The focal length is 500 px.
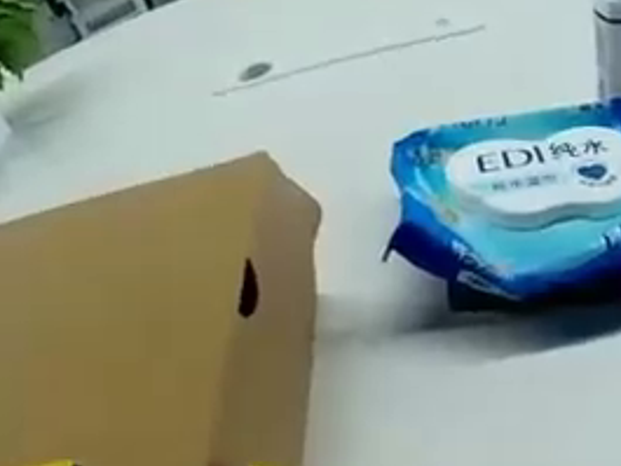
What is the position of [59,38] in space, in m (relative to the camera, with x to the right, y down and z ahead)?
(-2.176, -1.820, 3.835)

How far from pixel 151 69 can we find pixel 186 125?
10.06 inches

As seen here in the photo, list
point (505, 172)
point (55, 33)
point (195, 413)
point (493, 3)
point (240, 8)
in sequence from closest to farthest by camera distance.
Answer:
point (195, 413) < point (505, 172) < point (493, 3) < point (240, 8) < point (55, 33)

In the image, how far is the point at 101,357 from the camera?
0.131 m

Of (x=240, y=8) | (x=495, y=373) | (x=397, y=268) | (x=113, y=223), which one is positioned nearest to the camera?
(x=113, y=223)

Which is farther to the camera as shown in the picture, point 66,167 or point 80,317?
point 66,167

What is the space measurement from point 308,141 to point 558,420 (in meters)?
0.272

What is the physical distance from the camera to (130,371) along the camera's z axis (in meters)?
0.125

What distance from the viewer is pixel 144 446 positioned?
10.8cm

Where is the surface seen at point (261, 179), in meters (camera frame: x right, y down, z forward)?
(-0.017, -0.019, 0.173)

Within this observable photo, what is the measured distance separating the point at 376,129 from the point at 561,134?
0.503 ft

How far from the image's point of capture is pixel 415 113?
36.7cm

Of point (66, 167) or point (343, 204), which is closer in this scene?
point (343, 204)

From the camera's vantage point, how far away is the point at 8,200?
48.4 centimetres

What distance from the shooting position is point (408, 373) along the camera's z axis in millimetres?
213

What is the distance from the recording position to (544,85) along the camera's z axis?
347mm

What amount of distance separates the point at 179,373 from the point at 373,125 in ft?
0.943

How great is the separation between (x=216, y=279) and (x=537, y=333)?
0.153 meters

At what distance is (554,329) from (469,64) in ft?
0.879

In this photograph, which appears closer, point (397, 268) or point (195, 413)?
point (195, 413)

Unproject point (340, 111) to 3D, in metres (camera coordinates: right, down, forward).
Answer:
(0.028, -0.099, 0.402)

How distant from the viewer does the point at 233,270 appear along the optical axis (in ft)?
0.469

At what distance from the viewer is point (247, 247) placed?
0.487 ft
